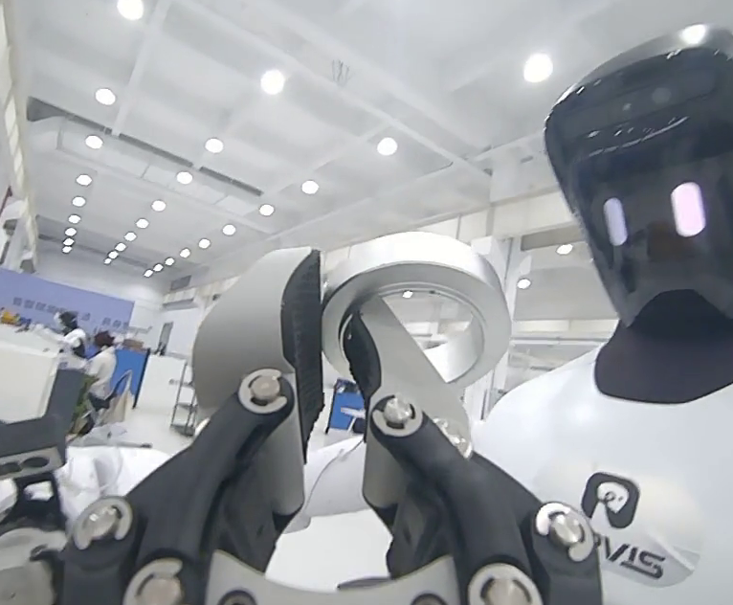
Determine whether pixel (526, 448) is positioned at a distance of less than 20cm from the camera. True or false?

false

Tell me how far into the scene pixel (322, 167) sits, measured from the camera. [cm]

728.2cm

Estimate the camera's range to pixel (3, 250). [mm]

6680mm

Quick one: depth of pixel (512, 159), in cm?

667.5cm

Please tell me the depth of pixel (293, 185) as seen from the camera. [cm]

775.7cm

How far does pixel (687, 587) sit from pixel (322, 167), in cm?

746.3cm

